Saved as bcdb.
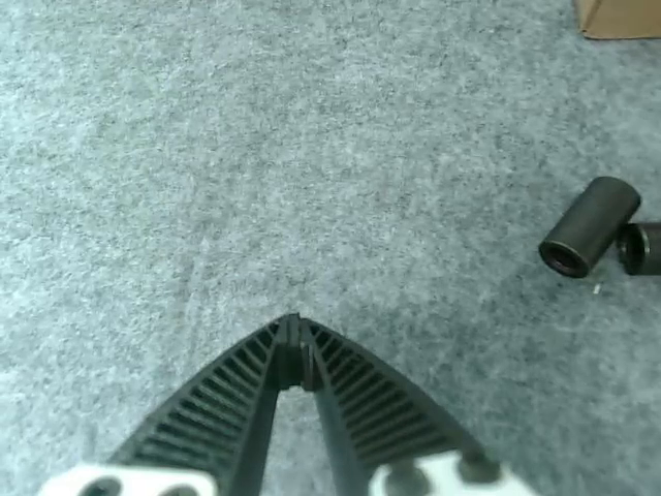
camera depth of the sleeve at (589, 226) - 155 mm
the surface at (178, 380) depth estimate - 163 mm
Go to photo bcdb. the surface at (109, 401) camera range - 163 mm
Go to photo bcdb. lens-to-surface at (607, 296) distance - 162 mm
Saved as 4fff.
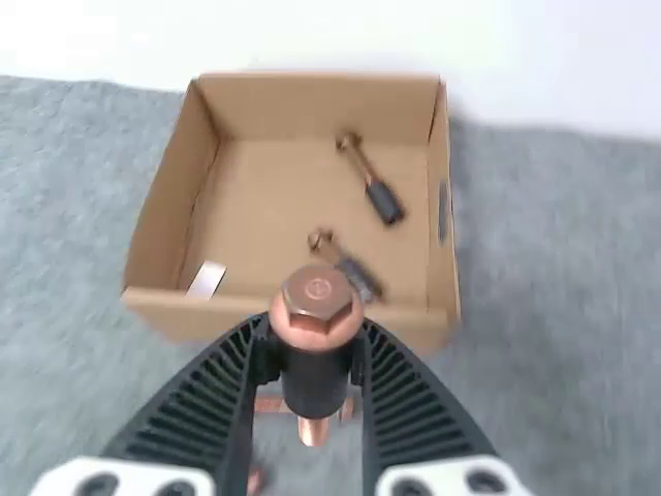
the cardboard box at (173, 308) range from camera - 265 mm
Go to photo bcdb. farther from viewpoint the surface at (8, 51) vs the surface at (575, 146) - The surface at (8, 51)
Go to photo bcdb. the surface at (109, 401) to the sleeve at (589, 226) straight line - 174 mm
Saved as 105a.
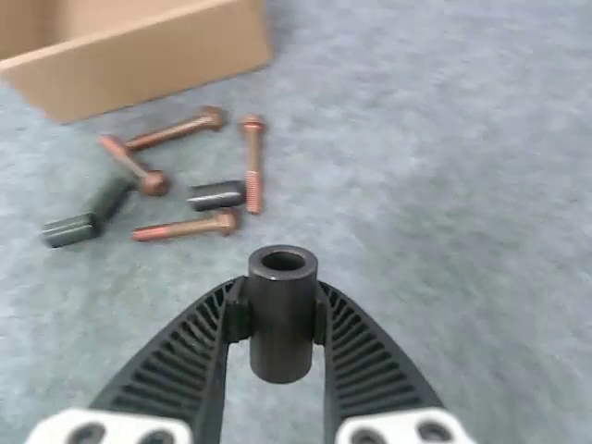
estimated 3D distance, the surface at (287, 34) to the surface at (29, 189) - 237 mm
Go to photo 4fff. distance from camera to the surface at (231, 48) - 392 mm
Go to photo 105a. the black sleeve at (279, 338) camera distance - 123 mm
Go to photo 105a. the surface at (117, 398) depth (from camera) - 81 mm
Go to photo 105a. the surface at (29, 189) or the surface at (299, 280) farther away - The surface at (29, 189)
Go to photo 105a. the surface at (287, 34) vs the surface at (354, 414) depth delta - 264 mm
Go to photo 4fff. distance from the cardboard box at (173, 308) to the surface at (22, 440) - 136 mm
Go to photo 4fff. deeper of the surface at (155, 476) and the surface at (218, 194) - The surface at (218, 194)
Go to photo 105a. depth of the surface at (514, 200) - 275 mm
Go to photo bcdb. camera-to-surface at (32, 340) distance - 174 mm
